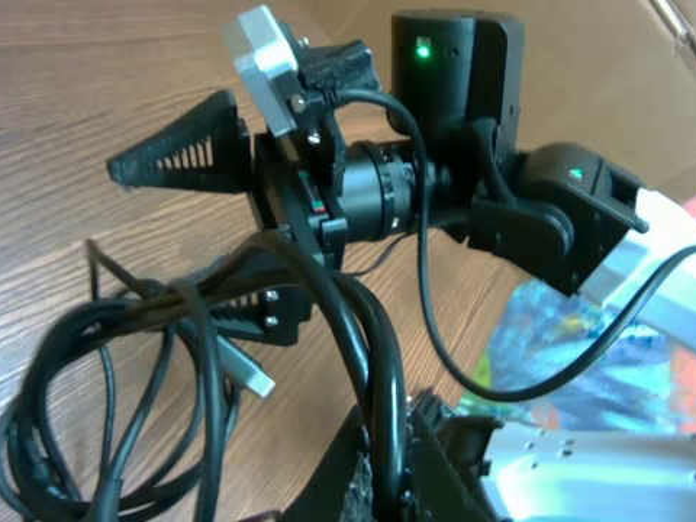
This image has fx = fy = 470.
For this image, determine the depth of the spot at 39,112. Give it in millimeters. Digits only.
488
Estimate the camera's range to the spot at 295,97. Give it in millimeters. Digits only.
198
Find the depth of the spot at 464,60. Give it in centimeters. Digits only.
23.8
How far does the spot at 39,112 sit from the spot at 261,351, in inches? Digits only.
12.6
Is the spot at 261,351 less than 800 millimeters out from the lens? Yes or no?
Yes
